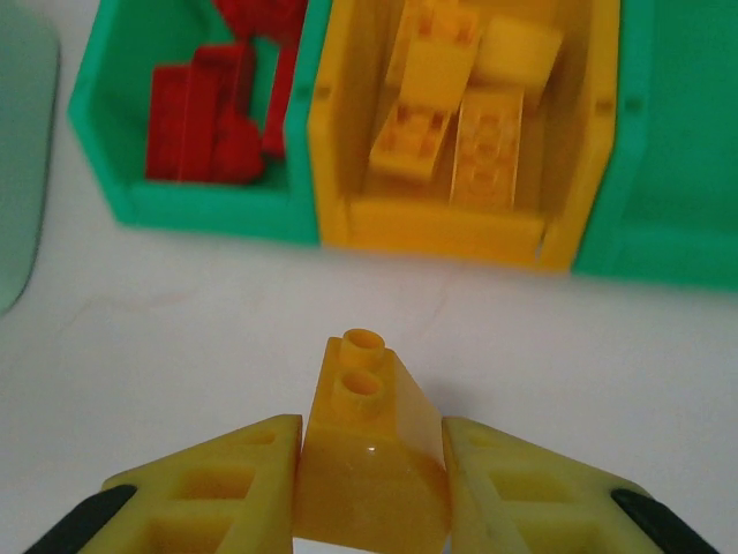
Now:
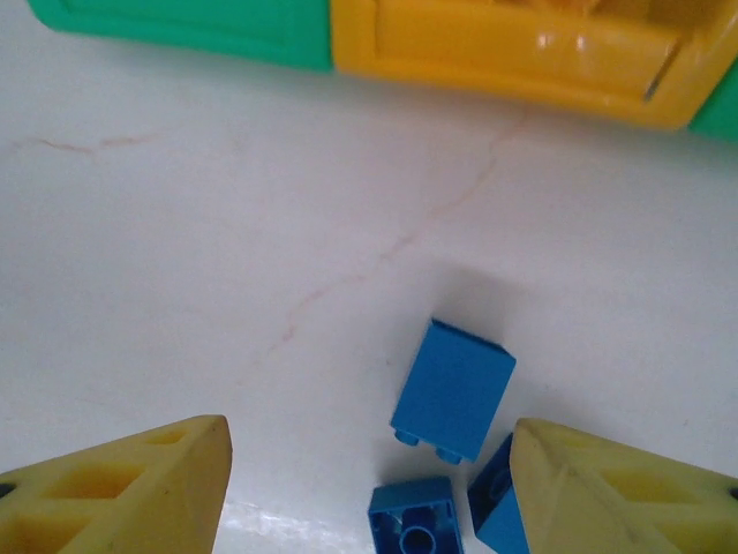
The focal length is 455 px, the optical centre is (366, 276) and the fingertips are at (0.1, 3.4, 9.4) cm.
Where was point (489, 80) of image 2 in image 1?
[429, 250]
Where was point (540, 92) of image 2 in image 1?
[464, 256]
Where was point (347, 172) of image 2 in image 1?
[338, 312]
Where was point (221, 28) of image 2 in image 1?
[243, 223]
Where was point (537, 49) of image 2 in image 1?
[458, 230]
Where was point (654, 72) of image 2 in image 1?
[535, 241]
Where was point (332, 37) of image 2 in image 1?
[319, 228]
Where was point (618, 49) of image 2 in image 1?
[508, 229]
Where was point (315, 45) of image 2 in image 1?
[308, 232]
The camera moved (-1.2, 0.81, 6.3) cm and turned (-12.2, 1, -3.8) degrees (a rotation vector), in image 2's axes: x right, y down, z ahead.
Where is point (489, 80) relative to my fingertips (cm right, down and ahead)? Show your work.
Match in image 1: (429, 250)
Lens distortion: small
Corrected for the turn = (429, 250) rotated by (12.2, -1, 3.8) degrees = (428, 155)
Shift in y = 155 - 80 = 75 px
Pixels from centre = 155 - 276 = -121 px
Depth = (focal length * move down - pixels from centre * move ahead) / shift = (455 * 0.81 - (-121) * 6.3) / 75 = (368.55 - (-762.3)) / 75 = 1130.85 / 75 = 15.1 cm
Right of the camera = (x - centre x) * depth / focal length = (489 - 366) * 15.1 / 455 = 4.1 cm
Down from the camera = (y - centre y) * depth / focal length = (80 - 276) * 15.1 / 455 = -6.5 cm
Offset = (right, down, depth) - fingertips = (4.1, -6.5, 15.1) - (0.1, 3.4, 9.4) = (4.0, -9.9, 5.7) cm
Would closing now pinch that exact spot? no
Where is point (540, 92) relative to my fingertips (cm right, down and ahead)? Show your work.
Match in image 1: (464, 256)
Lens distortion: small
Corrected for the turn = (464, 256) rotated by (12.2, -1, 3.8) degrees = (463, 163)
Shift in x = 463 - 540 = -77 px
Pixels from centre = 463 - 366 = 97 px
Depth = (focal length * move right - pixels from centre * move ahead) / shift = (455 * (-1.2) - 97 * 6.3) / (-77) = (-546 - 611.1) / (-77) = -1157.1 / (-77) = 15.0 cm
Right of the camera = (x - centre x) * depth / focal length = (540 - 366) * 15.0 / 455 = 5.7 cm
Down from the camera = (y - centre y) * depth / focal length = (92 - 276) * 15.0 / 455 = -6.1 cm
Offset = (right, down, depth) - fingertips = (5.7, -6.1, 15.0) - (0.1, 3.4, 9.4) = (5.6, -9.5, 5.6) cm
Would closing now pinch that exact spot? no
